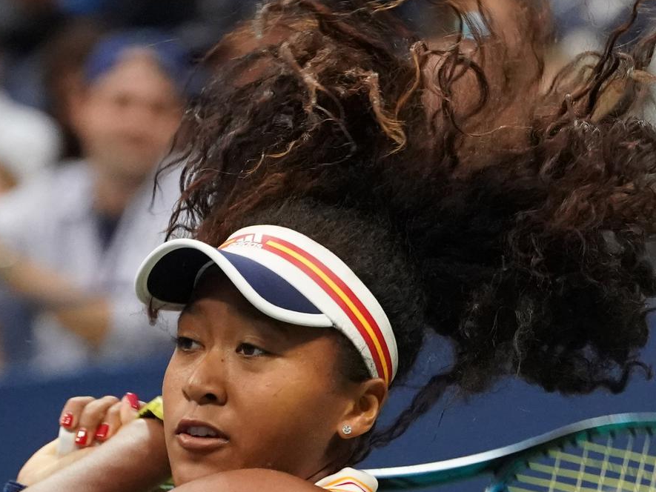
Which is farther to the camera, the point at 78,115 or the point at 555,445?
the point at 78,115

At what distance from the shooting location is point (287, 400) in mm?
3826

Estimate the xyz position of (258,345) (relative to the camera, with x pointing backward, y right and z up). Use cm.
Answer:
(-385, -10, -14)

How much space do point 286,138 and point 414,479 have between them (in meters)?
0.59

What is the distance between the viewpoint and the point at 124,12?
32.8ft

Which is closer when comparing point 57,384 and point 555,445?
point 555,445

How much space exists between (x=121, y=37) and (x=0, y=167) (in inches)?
24.5

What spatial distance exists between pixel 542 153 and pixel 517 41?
1.12 feet

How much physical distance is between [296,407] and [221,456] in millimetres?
125

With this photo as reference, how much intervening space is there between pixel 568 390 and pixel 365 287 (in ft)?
2.04

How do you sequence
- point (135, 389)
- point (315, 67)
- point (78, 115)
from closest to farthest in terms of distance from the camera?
point (315, 67) → point (135, 389) → point (78, 115)

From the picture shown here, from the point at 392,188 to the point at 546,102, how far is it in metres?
0.34

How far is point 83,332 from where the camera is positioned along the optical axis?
24.3ft

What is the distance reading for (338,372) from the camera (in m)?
3.93

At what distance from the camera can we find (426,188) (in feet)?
14.1

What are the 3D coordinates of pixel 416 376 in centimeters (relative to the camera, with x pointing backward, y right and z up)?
(-460, 15, -22)

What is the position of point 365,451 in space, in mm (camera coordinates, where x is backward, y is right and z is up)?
(-4354, 59, -325)

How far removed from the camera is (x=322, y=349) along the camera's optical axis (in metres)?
3.90

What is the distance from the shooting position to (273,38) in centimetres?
472

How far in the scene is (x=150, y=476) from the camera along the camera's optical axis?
13.9ft

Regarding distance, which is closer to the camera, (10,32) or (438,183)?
(438,183)

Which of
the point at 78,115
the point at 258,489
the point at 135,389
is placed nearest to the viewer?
the point at 258,489

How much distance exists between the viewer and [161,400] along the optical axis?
4278 mm
